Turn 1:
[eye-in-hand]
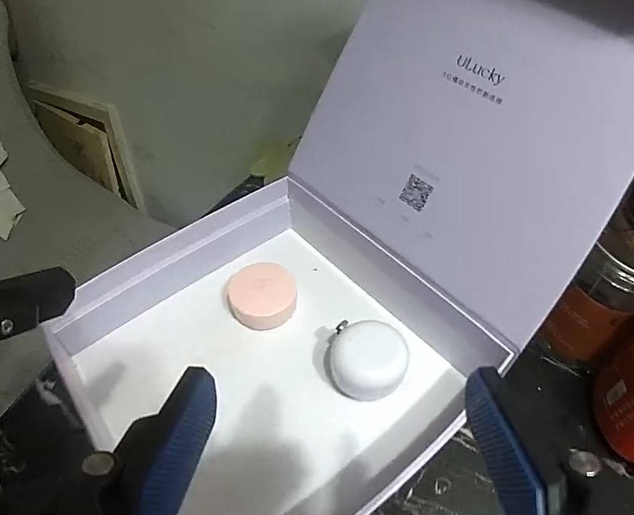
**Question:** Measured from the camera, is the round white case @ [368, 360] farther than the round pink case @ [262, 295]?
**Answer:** no

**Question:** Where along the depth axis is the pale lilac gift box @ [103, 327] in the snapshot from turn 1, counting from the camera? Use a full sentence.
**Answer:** The camera is separated from the pale lilac gift box @ [103, 327] in the snapshot from turn 1 by 313 millimeters.

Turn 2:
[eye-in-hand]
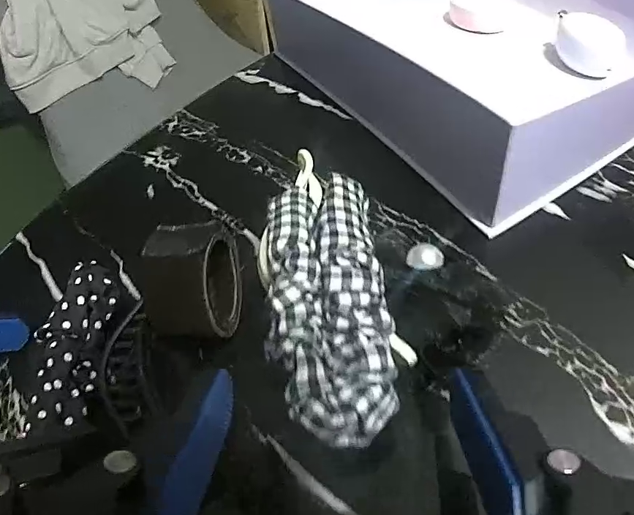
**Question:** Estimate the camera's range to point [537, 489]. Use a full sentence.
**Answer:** The photo places point [537, 489] at a depth of 65 millimeters.

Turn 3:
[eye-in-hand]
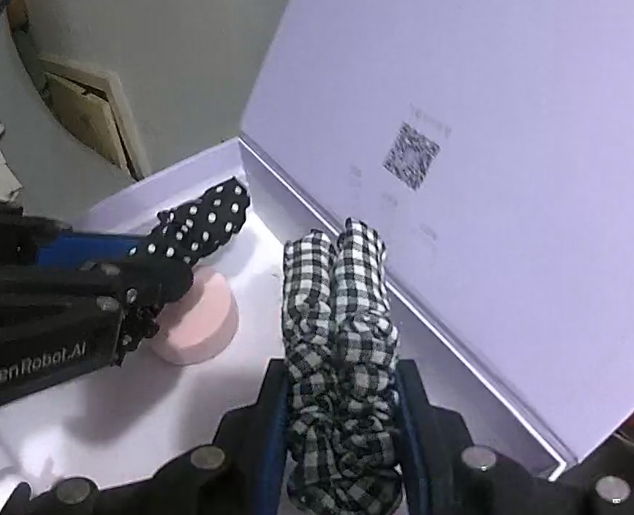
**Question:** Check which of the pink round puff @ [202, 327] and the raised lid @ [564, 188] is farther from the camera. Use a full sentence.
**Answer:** Given the pink round puff @ [202, 327] and the raised lid @ [564, 188], the farther one from the lens is the pink round puff.

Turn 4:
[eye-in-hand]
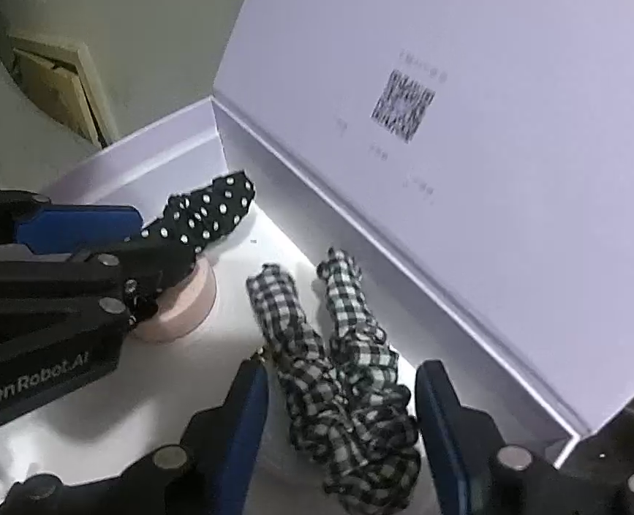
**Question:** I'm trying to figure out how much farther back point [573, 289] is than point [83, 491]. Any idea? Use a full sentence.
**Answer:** The additional distance from the camera to point [573, 289], beyond point [83, 491], is 43 millimeters.

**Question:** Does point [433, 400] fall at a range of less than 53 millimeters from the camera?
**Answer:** no

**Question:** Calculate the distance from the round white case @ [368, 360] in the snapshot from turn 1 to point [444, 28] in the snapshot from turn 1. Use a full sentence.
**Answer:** A straight line from the round white case @ [368, 360] in the snapshot from turn 1 to point [444, 28] in the snapshot from turn 1 would be 223 millimeters long.

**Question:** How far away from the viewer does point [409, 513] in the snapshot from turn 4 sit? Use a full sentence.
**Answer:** From the lens, point [409, 513] in the snapshot from turn 4 is about 150 millimeters away.

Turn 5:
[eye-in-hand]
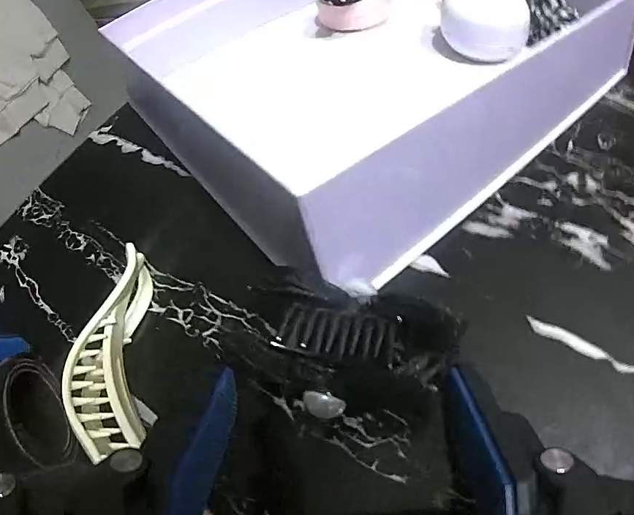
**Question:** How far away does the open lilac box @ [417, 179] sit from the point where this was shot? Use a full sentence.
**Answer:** The distance from the camera to the open lilac box @ [417, 179] is 132 millimeters.

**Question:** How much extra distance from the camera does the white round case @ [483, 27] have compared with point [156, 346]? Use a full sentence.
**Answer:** Taking point [156, 346] as the reference, the white round case @ [483, 27] is farther away by 40 millimeters.

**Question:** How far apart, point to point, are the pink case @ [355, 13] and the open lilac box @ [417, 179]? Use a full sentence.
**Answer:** distance from the pink case @ [355, 13] to the open lilac box @ [417, 179] is roughly 177 millimeters

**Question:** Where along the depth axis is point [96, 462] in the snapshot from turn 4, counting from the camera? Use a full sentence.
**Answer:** The scene depth at point [96, 462] in the snapshot from turn 4 is 166 millimeters.

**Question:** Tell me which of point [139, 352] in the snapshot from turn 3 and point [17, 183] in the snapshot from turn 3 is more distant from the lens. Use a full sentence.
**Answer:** Between point [17, 183] in the snapshot from turn 3 and point [139, 352] in the snapshot from turn 3, the one that lies farther from the camera is point [17, 183] in the snapshot from turn 3.

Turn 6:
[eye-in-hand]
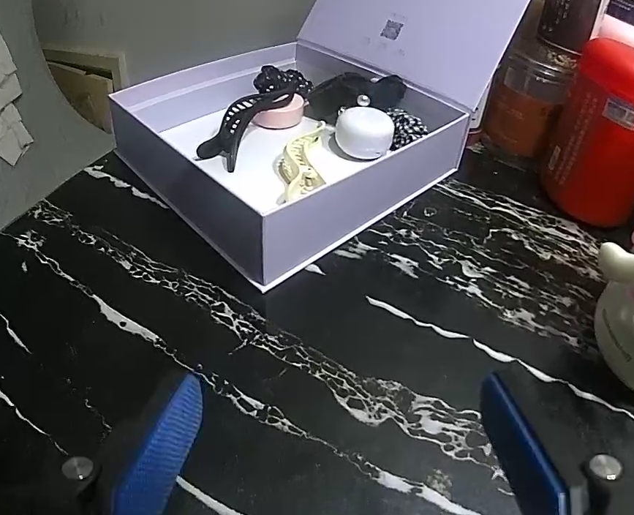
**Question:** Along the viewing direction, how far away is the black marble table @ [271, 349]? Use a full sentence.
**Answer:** The depth of the black marble table @ [271, 349] is 249 millimeters.

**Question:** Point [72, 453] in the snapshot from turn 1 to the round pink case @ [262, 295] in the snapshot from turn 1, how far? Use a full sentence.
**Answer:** A straight line from point [72, 453] in the snapshot from turn 1 to the round pink case @ [262, 295] in the snapshot from turn 1 would be 183 millimeters long.

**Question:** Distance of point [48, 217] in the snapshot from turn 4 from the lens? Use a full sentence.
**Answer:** The camera's distance to point [48, 217] in the snapshot from turn 4 comes out to 143 millimeters.

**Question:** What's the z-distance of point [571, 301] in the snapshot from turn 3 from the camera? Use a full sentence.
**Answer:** Looking through the camera, point [571, 301] in the snapshot from turn 3 is about 118 millimeters away.

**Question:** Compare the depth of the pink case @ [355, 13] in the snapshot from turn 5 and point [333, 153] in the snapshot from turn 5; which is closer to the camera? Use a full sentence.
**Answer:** Comparing how far the pink case @ [355, 13] in the snapshot from turn 5 and point [333, 153] in the snapshot from turn 5 are from the camera, the nearer is point [333, 153] in the snapshot from turn 5.

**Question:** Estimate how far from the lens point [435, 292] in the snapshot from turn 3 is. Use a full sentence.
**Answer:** The z-distance from the camera to point [435, 292] in the snapshot from turn 3 is 155 millimeters.

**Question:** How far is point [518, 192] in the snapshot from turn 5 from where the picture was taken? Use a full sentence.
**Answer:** The distance between the lens and point [518, 192] in the snapshot from turn 5 is 168 millimeters.

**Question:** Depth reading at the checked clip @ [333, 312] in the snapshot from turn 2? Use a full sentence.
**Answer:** The camera is separated from the checked clip @ [333, 312] in the snapshot from turn 2 by 124 millimeters.

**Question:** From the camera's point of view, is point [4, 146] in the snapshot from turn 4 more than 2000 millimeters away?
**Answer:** no

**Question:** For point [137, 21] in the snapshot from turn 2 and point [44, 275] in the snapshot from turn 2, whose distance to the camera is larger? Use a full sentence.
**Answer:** Out of point [137, 21] in the snapshot from turn 2 and point [44, 275] in the snapshot from turn 2, the one further from the camera is point [137, 21] in the snapshot from turn 2.

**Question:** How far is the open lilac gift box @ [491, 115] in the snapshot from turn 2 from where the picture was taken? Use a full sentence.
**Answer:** The range from the camera to the open lilac gift box @ [491, 115] in the snapshot from turn 2 is 149 millimeters.

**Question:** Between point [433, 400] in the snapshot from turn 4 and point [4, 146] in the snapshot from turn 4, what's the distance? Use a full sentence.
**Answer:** The actual distance between point [433, 400] in the snapshot from turn 4 and point [4, 146] in the snapshot from turn 4 is close to 840 millimeters.

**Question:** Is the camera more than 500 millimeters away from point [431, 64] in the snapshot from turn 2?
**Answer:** no

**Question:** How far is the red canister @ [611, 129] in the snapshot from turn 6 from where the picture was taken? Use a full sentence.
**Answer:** The z-distance from the camera to the red canister @ [611, 129] in the snapshot from turn 6 is 291 millimeters.

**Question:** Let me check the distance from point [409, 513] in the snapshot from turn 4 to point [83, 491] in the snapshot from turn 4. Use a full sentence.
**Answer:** The distance separating point [409, 513] in the snapshot from turn 4 and point [83, 491] in the snapshot from turn 4 is roughly 126 millimeters.

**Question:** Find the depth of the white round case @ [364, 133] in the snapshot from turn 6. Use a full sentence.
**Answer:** The camera's distance to the white round case @ [364, 133] in the snapshot from turn 6 comes out to 369 millimeters.

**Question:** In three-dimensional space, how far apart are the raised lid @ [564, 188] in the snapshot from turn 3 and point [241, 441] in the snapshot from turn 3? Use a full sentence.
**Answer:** The vector from the raised lid @ [564, 188] in the snapshot from turn 3 to point [241, 441] in the snapshot from turn 3 has a length of 109 millimeters.

